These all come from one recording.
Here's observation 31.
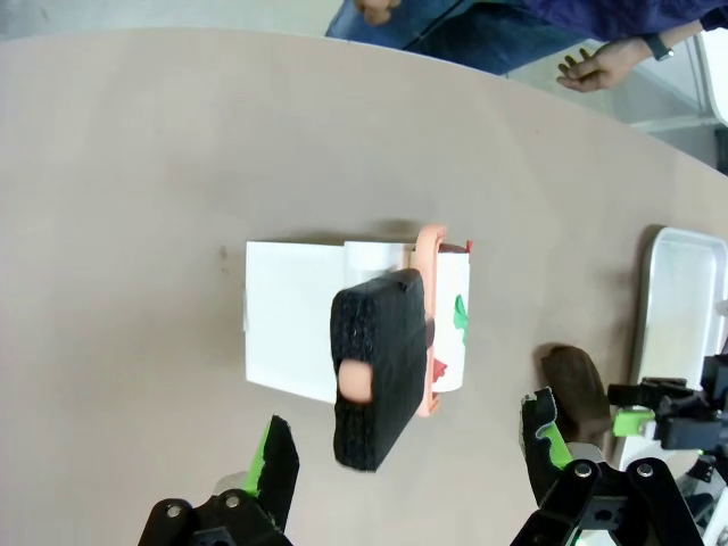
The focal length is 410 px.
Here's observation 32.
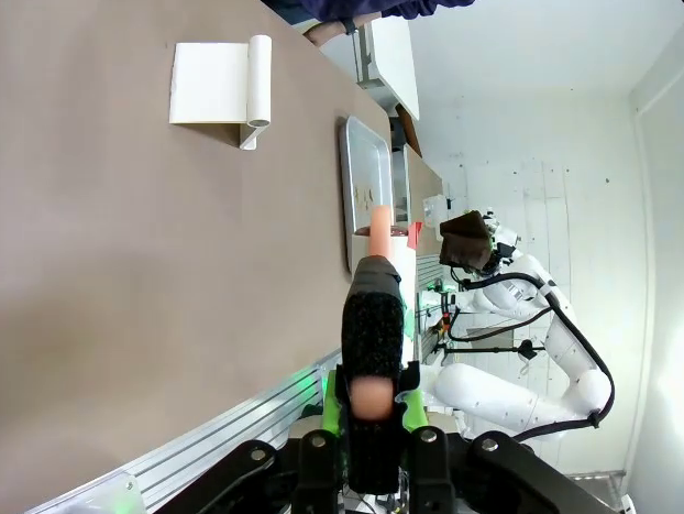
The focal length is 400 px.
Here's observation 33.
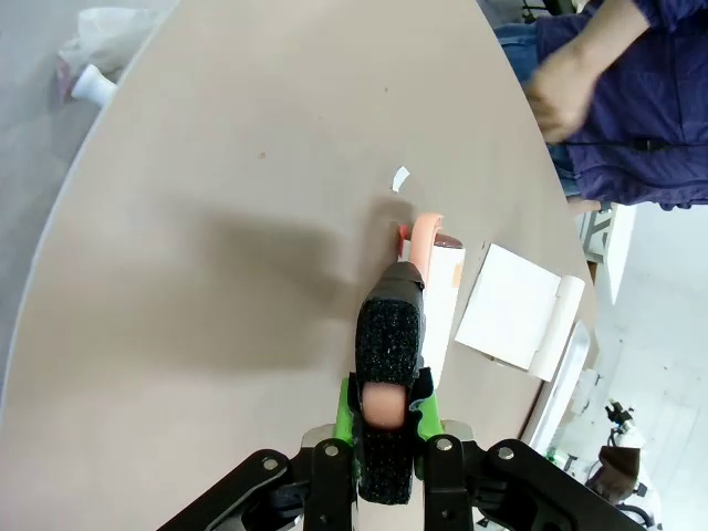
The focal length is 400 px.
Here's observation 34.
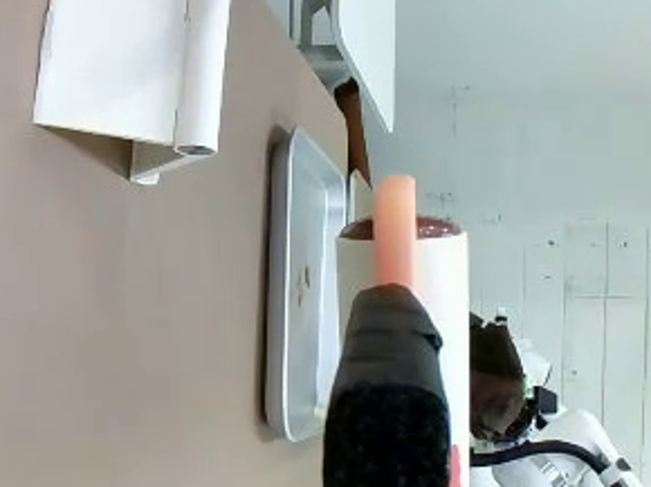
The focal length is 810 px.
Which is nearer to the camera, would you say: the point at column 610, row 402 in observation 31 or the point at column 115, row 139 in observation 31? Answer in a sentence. Between the point at column 610, row 402 in observation 31 and the point at column 115, row 139 in observation 31, the one more in the foreground is the point at column 115, row 139 in observation 31.
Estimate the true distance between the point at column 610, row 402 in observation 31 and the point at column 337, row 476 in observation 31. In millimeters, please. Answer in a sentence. distance from the point at column 610, row 402 in observation 31 to the point at column 337, row 476 in observation 31 is roughly 292 mm
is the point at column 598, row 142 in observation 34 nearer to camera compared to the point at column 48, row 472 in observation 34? No.
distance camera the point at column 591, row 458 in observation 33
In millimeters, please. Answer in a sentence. Relative to the camera, the point at column 591, row 458 in observation 33 sits at a depth of 2552 mm.
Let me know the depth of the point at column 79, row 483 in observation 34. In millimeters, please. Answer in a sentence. The estimated depth of the point at column 79, row 483 in observation 34 from the camera is 487 mm.
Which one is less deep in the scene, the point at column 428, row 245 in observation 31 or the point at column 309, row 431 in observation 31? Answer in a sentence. Between the point at column 428, row 245 in observation 31 and the point at column 309, row 431 in observation 31, the lens is nearest to the point at column 428, row 245 in observation 31.
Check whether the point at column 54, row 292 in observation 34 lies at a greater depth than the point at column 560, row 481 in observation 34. No.
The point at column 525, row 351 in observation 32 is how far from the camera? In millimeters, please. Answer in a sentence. The camera is separated from the point at column 525, row 351 in observation 32 by 2248 mm.
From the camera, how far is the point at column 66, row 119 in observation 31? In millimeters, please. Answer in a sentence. The image puts the point at column 66, row 119 in observation 31 at a depth of 221 mm.
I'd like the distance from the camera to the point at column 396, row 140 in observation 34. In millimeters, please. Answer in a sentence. The camera sees the point at column 396, row 140 in observation 34 at a depth of 4016 mm.
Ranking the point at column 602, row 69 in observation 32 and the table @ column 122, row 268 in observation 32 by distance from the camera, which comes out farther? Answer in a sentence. Given the point at column 602, row 69 in observation 32 and the table @ column 122, row 268 in observation 32, the farther one from the lens is the point at column 602, row 69 in observation 32.
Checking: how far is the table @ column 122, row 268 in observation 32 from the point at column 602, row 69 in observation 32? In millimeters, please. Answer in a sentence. The straight-line distance between the table @ column 122, row 268 in observation 32 and the point at column 602, row 69 in observation 32 is 3566 mm.
